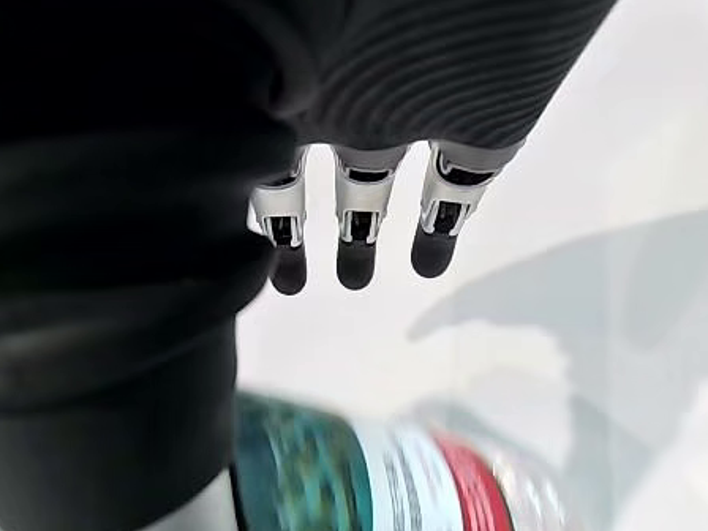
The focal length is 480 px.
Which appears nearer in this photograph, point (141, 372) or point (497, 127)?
point (141, 372)

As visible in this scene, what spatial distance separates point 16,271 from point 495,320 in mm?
218

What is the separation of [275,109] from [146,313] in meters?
0.029

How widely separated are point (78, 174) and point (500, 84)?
60mm

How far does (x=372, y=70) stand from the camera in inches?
2.62

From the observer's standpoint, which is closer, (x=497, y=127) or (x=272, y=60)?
(x=272, y=60)

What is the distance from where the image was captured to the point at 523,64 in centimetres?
7.1

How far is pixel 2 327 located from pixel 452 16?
60 millimetres

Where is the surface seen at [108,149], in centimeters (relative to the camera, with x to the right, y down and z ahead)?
(-2.2, -1.0, 4.3)

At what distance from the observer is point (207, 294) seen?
55 mm

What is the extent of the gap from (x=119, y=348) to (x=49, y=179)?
18 millimetres

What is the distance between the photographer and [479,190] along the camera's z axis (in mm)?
133

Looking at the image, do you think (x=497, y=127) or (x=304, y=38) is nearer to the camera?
(x=304, y=38)

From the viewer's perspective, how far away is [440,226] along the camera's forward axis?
145 mm

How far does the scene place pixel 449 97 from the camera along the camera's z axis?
0.248 ft

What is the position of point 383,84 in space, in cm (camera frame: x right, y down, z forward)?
(0.4, -2.5, 7.0)

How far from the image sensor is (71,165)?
0.042 metres

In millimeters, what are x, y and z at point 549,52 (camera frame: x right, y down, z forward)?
(27, -29, 70)

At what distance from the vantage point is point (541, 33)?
0.216 feet

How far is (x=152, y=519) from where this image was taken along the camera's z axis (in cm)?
6.1
